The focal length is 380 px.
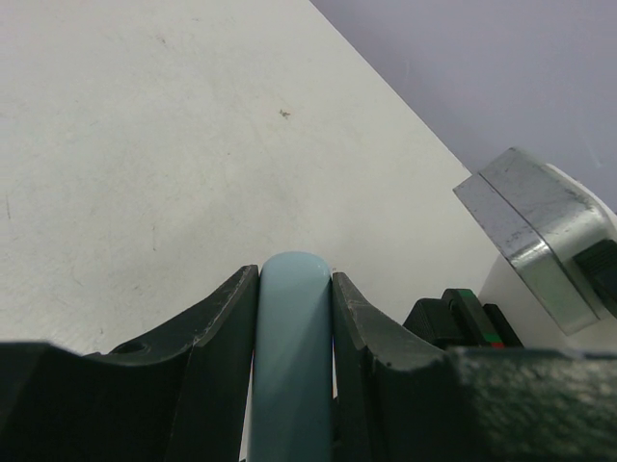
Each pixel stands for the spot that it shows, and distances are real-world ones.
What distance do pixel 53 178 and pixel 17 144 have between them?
0.04m

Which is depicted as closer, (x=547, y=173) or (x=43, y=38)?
(x=547, y=173)

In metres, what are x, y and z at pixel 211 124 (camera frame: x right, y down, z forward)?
(-0.092, -0.108, 0.368)

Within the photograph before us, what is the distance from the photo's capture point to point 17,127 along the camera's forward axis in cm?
28.8

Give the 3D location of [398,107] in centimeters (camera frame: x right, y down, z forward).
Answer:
(12.6, -17.5, 51.6)

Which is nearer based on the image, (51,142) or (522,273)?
(522,273)

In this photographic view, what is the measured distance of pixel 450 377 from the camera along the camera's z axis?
0.114 ft

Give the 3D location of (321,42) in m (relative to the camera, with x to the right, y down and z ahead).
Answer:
(0.020, -0.251, 0.491)

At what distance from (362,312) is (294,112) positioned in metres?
0.36

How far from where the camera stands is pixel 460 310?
5.43 inches

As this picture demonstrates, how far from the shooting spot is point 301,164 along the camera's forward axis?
0.40m

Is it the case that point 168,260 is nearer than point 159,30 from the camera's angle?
Yes

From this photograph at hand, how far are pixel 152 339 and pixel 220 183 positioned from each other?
11.14 inches

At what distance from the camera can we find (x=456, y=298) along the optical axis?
5.64 inches

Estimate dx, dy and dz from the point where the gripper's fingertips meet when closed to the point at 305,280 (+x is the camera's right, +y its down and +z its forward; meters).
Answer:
(0.004, -0.001, -0.011)

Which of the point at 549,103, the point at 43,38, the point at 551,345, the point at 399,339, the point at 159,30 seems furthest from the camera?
the point at 549,103

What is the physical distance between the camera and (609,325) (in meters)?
0.10

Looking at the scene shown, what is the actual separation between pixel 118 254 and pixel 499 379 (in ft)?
0.99

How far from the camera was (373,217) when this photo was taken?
42.0cm

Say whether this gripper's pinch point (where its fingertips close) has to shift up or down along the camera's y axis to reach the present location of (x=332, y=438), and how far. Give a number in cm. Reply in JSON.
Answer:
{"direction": "down", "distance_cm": 4.8}

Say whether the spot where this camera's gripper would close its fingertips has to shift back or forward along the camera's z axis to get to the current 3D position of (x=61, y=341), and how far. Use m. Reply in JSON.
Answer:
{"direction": "forward", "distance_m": 0.102}

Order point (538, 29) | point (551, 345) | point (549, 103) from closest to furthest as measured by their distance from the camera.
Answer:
point (551, 345) < point (538, 29) < point (549, 103)

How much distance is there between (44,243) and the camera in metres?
0.27

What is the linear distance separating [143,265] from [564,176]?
27.8 cm

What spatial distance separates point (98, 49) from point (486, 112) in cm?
46.7

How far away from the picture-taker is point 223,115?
378 millimetres

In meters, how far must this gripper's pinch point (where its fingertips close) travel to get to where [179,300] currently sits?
0.18
